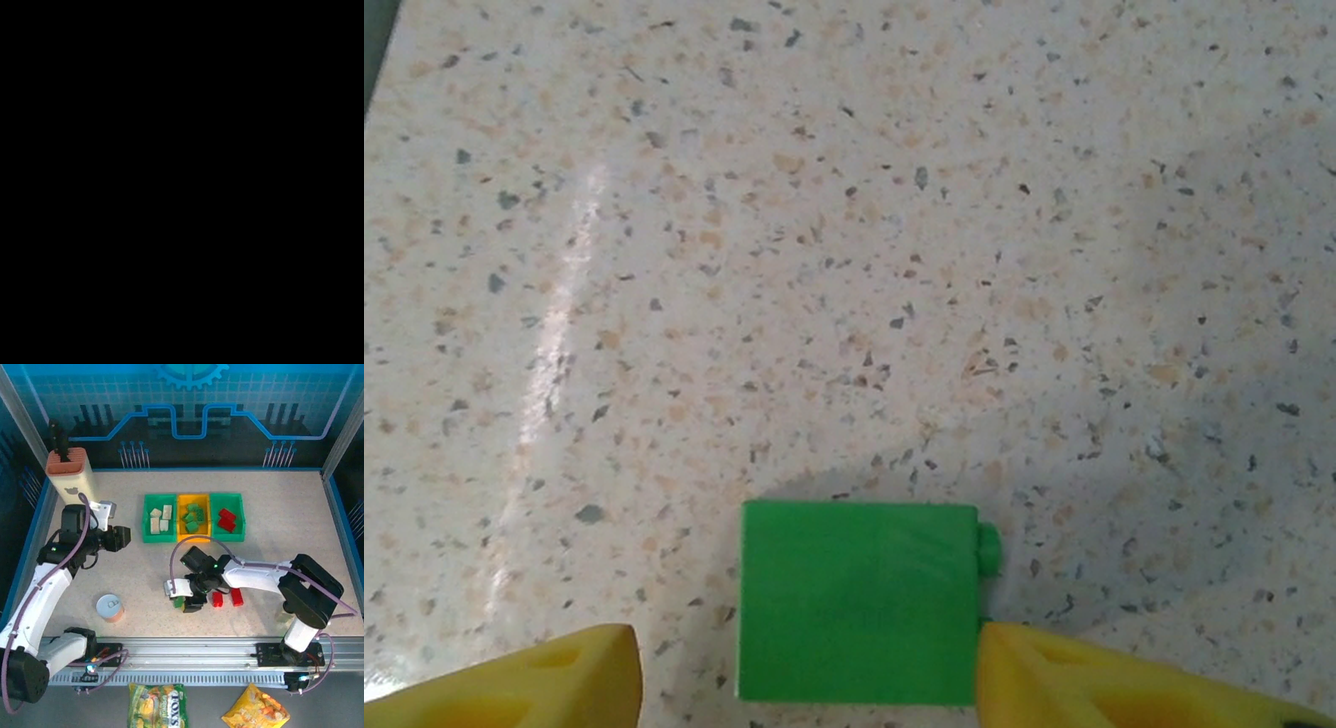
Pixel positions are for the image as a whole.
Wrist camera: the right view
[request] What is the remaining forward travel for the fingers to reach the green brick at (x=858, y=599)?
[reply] 0.012m
